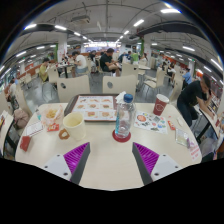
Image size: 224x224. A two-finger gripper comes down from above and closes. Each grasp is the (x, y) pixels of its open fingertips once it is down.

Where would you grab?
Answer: [[119, 98], [139, 109]]

